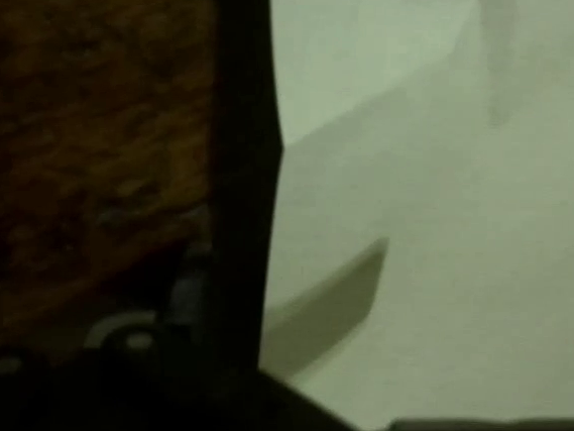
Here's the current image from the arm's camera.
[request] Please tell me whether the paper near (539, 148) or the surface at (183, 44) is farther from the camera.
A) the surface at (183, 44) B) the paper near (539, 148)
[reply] B
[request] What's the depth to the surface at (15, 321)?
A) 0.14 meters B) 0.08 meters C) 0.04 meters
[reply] A
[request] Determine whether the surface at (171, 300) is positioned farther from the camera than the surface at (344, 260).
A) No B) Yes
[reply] A
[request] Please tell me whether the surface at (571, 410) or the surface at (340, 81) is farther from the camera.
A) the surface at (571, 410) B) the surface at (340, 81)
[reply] A
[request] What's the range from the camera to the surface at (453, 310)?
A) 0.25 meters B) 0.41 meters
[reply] A
